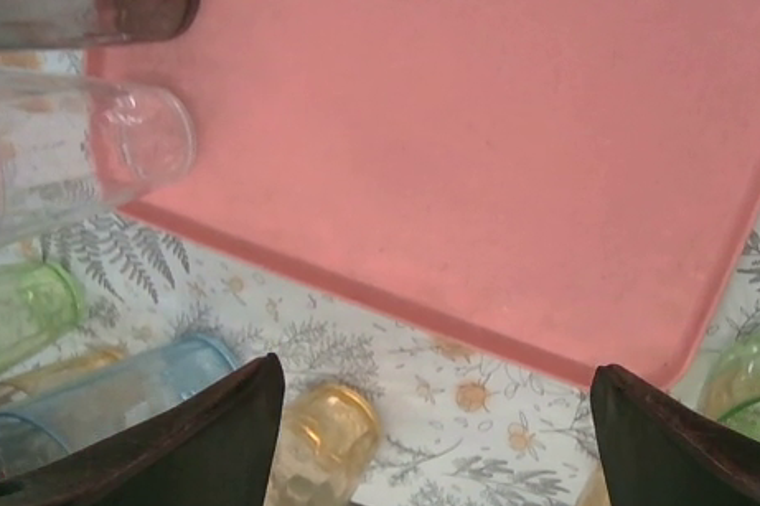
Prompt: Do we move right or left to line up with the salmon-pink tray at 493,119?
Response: Right.

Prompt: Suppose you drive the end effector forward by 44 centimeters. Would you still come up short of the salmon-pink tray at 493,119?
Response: No.

